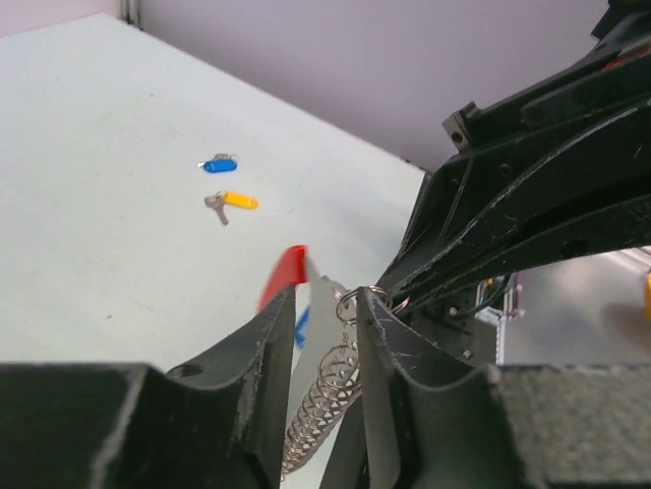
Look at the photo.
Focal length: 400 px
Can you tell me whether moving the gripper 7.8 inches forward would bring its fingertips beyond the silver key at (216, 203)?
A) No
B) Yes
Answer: A
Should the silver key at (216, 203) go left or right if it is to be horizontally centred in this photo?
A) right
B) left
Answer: A
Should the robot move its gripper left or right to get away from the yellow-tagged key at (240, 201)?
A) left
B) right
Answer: B
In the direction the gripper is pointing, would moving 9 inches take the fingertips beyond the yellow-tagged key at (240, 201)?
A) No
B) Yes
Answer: A
